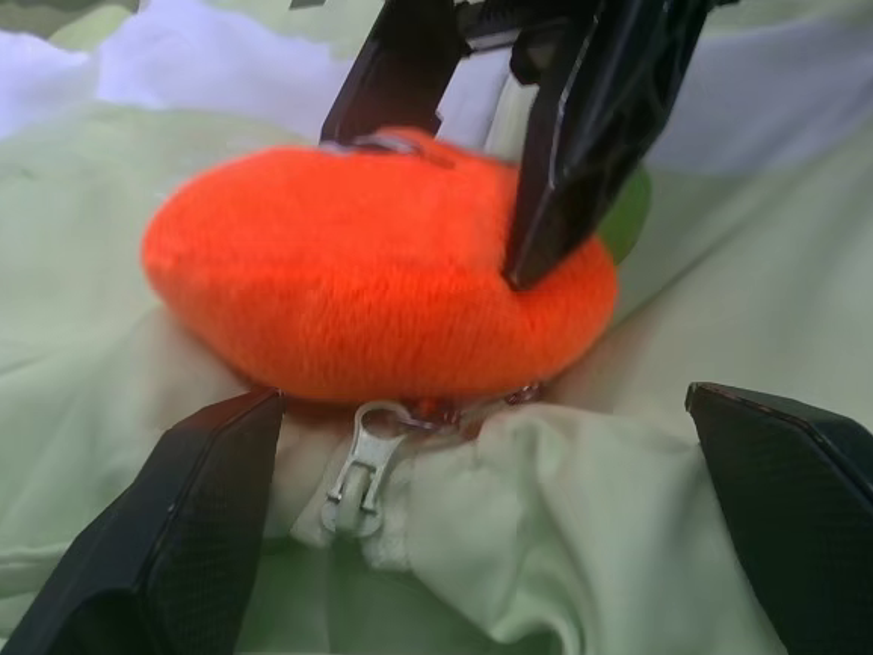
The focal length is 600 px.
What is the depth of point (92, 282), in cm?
15.5
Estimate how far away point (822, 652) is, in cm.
6.7
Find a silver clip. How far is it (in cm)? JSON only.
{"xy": [351, 512], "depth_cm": 9.2}
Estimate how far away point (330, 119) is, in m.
0.152
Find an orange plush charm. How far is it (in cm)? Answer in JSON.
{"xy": [340, 278], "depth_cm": 9.5}
